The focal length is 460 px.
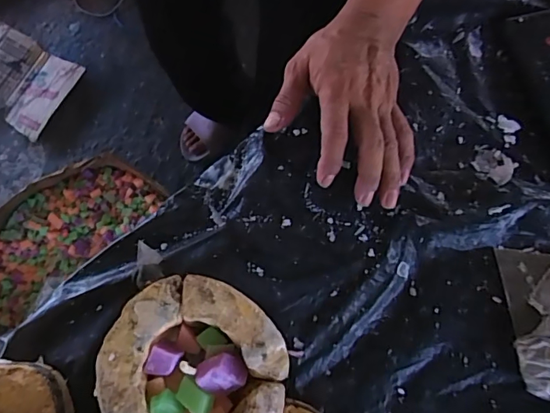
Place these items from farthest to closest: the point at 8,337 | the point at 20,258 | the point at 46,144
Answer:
the point at 46,144
the point at 20,258
the point at 8,337

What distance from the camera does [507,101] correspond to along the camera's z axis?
43.9 centimetres

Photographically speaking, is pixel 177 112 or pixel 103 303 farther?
pixel 177 112

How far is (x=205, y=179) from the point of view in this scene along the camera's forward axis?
0.406m

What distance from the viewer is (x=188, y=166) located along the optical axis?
1140 millimetres

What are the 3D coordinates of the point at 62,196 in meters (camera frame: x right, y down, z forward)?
(-0.450, -0.021, 0.928)

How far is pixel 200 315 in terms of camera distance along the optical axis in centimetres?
23.1

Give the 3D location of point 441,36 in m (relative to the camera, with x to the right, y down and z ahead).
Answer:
(0.156, -0.163, 0.452)

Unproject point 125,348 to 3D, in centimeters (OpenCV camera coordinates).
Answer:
(-7.5, 7.0, 22.5)

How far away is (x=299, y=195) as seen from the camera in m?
0.405

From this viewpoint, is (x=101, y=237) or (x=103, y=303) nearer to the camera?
(x=103, y=303)

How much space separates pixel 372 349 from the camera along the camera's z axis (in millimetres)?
381

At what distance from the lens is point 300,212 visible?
0.402 m

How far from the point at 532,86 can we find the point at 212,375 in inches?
15.26

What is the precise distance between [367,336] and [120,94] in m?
1.021

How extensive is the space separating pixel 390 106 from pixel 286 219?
0.129 metres

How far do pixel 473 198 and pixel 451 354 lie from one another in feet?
0.417

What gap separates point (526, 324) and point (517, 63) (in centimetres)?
23.4

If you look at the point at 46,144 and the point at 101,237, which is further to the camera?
the point at 46,144

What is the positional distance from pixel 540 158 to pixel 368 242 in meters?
0.164

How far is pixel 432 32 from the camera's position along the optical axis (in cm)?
45.2

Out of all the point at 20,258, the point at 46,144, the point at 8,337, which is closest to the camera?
the point at 8,337

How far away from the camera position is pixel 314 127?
16.55 inches
